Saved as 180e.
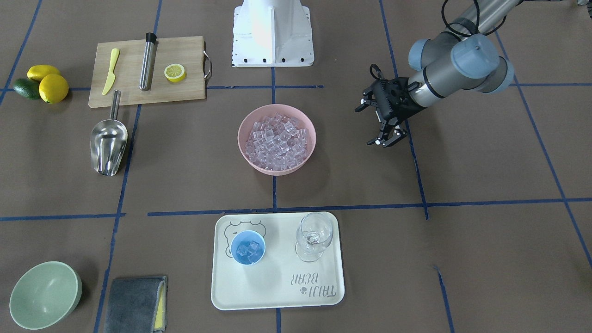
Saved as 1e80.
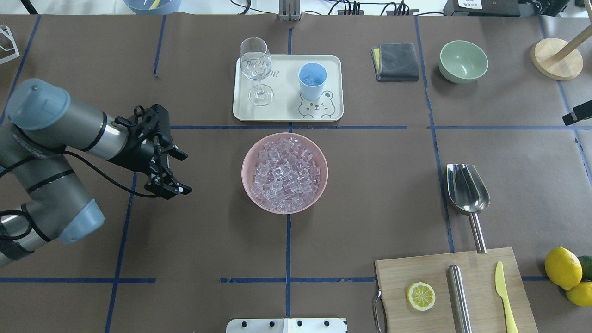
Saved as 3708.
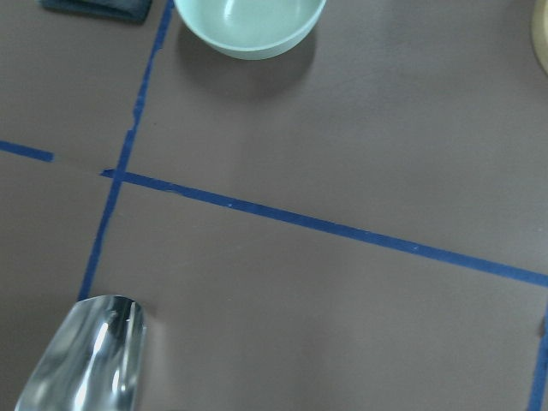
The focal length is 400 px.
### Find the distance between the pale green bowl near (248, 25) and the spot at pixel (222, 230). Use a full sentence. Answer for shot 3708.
The spot at pixel (222, 230) lies at a distance from the pale green bowl near (248, 25) of about 19.8 centimetres.

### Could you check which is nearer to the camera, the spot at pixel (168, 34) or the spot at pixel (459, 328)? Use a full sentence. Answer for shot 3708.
Of the spot at pixel (459, 328) and the spot at pixel (168, 34), the one nearer the lens is the spot at pixel (459, 328).

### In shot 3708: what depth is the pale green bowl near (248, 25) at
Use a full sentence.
Measured from the camera, the pale green bowl near (248, 25) is 37.8 centimetres away.

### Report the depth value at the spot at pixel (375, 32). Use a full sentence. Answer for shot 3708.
The z-distance from the camera to the spot at pixel (375, 32) is 37.1 centimetres.

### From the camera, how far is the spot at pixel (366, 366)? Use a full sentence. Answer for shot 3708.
The camera is separated from the spot at pixel (366, 366) by 33.9 centimetres.

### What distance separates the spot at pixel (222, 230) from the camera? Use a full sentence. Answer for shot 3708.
The spot at pixel (222, 230) is at a depth of 36.5 centimetres.

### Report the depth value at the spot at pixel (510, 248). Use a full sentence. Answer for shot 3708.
Along the camera's viewing axis, the spot at pixel (510, 248) is 33.7 centimetres out.

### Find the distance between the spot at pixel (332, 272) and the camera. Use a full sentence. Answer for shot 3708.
The spot at pixel (332, 272) has a depth from the camera of 35.0 centimetres.

